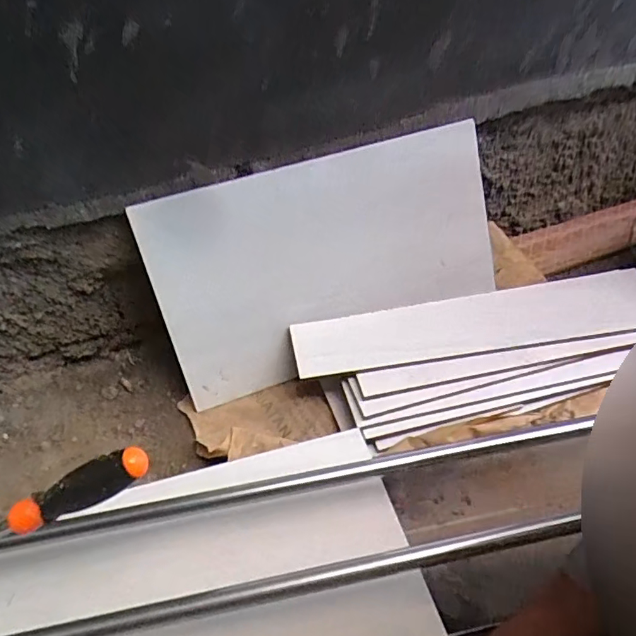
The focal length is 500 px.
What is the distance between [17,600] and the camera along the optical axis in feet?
1.644

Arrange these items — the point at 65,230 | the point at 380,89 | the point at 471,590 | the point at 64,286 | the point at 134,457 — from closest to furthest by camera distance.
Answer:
the point at 134,457 < the point at 471,590 < the point at 65,230 < the point at 64,286 < the point at 380,89

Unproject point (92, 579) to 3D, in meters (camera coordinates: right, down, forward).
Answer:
(-0.229, 0.266, 0.512)

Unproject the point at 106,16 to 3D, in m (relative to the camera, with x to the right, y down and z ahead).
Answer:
(-0.210, -0.301, 0.502)

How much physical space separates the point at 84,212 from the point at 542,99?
2.290 ft

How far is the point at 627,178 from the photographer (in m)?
1.040

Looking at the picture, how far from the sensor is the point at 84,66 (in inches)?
20.42

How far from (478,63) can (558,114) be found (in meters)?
0.169

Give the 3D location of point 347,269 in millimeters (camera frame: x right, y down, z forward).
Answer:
(44, -73, 748)

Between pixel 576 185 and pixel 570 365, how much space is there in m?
0.474

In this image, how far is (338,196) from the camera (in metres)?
0.706

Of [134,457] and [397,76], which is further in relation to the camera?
[397,76]

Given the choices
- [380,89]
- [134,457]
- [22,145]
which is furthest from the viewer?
[380,89]

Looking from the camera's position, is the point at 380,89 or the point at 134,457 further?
the point at 380,89

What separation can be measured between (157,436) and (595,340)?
25.01 inches

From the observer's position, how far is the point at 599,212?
1.047 m

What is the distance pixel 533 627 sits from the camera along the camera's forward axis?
0.439m

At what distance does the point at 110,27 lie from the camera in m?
0.509

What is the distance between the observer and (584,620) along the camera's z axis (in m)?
0.434

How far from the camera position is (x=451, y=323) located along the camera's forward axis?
721 millimetres

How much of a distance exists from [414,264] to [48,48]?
0.528 metres

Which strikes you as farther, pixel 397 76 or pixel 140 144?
pixel 397 76

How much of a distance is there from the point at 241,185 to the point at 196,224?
7.8 centimetres
